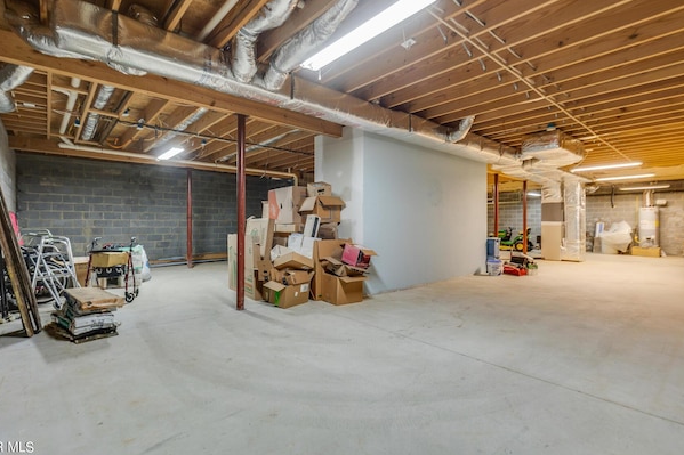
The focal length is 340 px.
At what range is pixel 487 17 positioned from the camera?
8.59ft

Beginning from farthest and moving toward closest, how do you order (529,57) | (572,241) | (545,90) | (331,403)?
1. (572,241)
2. (545,90)
3. (529,57)
4. (331,403)

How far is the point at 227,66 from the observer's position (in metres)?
2.82

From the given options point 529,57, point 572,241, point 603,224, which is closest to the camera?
point 529,57

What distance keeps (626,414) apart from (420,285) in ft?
12.1

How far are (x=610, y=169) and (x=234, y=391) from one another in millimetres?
10266

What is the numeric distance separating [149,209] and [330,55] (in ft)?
22.6

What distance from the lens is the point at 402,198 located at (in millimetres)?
5229

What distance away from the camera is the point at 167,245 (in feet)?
26.8

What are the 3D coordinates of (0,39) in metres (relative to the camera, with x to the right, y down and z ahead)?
(-2.68, -1.48, 2.61)

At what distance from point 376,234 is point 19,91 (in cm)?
470

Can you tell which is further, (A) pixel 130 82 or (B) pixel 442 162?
(B) pixel 442 162

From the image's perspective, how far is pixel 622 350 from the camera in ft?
9.04

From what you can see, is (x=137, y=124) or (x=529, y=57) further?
(x=137, y=124)

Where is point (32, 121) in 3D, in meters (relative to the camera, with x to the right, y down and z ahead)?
(-4.71, -1.62, 5.08)

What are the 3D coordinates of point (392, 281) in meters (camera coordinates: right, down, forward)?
(0.75, 0.81, 5.09)

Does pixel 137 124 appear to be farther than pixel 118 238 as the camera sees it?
No

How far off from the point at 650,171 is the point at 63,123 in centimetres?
1296

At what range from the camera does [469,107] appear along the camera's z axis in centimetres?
454

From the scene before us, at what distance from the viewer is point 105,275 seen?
477 cm

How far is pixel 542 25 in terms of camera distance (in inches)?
106

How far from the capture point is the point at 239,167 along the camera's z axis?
4.11 meters

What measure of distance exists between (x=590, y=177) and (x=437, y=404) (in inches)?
399
